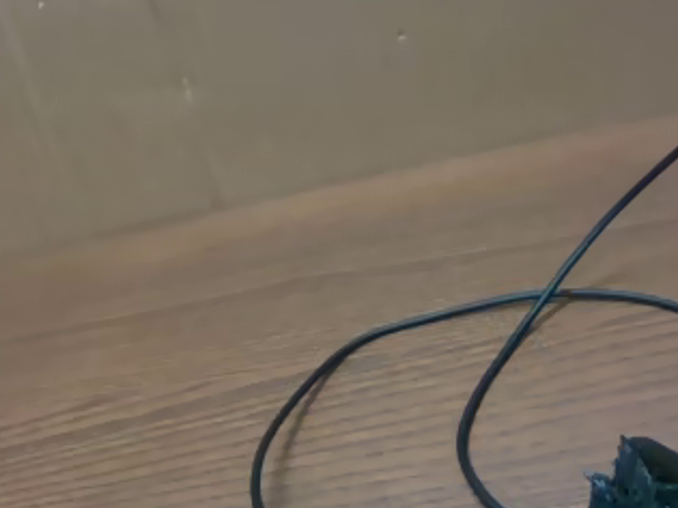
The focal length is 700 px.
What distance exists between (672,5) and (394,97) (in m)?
0.223

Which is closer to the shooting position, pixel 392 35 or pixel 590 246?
pixel 590 246

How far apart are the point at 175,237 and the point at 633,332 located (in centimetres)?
38.9

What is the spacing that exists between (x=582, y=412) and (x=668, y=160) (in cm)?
22.4

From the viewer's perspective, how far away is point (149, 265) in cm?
58.6

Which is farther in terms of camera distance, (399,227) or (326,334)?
(399,227)

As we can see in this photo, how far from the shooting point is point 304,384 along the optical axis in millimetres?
391

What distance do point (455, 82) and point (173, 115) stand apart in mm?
247

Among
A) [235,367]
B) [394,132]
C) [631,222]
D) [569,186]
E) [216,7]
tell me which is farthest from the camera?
[394,132]

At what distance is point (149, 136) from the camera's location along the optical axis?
0.622 meters

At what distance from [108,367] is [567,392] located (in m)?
0.289

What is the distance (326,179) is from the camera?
0.636 meters

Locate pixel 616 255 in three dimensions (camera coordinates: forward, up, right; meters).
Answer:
(0.439, 0.000, 0.166)

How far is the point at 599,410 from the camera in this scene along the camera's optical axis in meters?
0.340

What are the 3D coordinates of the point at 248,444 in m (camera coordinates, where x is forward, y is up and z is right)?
(0.373, -0.101, -0.049)

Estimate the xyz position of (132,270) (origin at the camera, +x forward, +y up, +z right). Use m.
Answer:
(0.586, -0.014, -0.177)

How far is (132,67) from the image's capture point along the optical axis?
1.946ft

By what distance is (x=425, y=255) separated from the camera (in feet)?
1.614

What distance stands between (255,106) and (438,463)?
37.3cm

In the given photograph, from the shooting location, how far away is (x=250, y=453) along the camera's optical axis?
0.369m

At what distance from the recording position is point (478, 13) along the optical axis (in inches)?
22.10

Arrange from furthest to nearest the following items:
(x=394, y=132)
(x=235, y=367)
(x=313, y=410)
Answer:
(x=394, y=132) → (x=235, y=367) → (x=313, y=410)

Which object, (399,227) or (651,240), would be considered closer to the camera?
(651,240)
